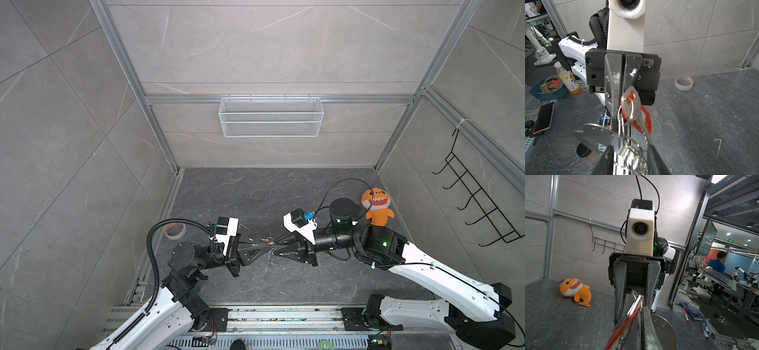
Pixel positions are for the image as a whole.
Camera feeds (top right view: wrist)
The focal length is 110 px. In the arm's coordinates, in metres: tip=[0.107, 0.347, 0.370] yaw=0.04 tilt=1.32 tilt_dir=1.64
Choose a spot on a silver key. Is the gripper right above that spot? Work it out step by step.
Silver key: pixel (634, 105)
Spot straight below the gripper: (629, 149)
Gap right in the picture ≈ 0.008 m
Gap up in the picture ≈ 0.025 m
Picture right, in the arm's axes = (cos(yaw), sin(yaw)) = (cos(0.04), sin(0.04)) = (0.999, 0.040)
Picture up, in the arm's axes = (-sin(yaw), cos(yaw)) = (-0.040, 0.999)
Move = gap right · picture right + gap up · picture up = 0.008 · (0.999, 0.040) + 0.025 · (-0.040, 0.999) = (0.007, 0.025) m
Target = tip + move = (0.107, 0.347) + (0.007, 0.025) = (0.114, 0.372) m
Length of the move = √(0.007² + 0.025²) = 0.026 m
Lined up (within 0.02 m)? 0.026 ≥ 0.02, so no
